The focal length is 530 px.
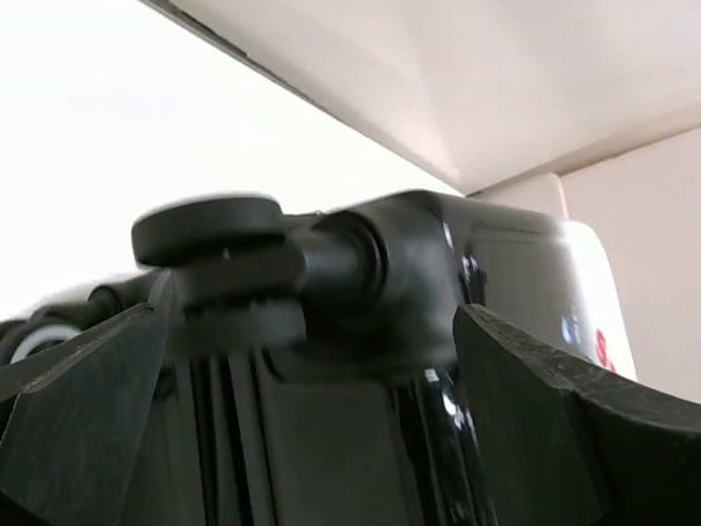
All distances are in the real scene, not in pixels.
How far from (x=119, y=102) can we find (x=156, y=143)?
39mm

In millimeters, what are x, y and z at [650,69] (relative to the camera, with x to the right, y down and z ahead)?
(350, -226, 627)

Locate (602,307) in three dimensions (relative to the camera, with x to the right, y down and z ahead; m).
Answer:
(0.207, 0.036, 0.445)

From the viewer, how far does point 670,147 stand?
0.756 metres

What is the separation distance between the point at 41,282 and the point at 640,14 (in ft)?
1.930

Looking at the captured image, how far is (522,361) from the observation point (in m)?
0.100

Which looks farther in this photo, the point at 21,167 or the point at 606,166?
the point at 606,166

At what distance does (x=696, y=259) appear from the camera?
71.8cm

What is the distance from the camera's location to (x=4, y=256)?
0.980ft

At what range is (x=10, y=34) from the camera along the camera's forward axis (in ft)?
1.085

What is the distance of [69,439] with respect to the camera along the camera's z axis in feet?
0.308

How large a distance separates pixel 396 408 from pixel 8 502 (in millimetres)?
147

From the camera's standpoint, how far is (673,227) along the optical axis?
740 millimetres

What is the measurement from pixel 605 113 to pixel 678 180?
0.146 m

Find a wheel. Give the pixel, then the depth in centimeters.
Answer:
[209, 228], 16.1 centimeters

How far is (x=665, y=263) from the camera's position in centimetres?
73.9

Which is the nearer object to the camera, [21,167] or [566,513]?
[566,513]

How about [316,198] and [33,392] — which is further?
[316,198]
